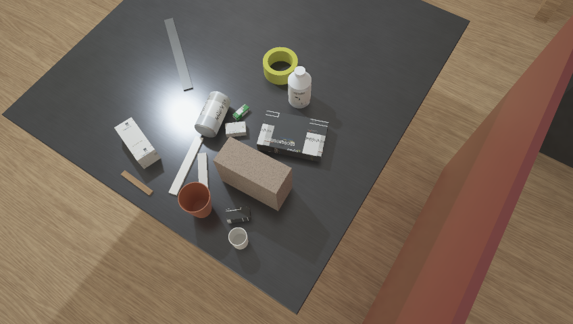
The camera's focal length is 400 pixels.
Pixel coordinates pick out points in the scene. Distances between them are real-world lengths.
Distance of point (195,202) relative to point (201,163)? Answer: 11.2 cm
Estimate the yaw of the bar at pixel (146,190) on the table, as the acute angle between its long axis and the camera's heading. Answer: 52°
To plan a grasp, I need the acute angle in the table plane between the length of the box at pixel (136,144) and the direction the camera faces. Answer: 36°
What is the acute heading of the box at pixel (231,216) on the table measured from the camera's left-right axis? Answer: 8°
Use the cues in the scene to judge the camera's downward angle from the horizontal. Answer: 66°
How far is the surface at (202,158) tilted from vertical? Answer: 89°
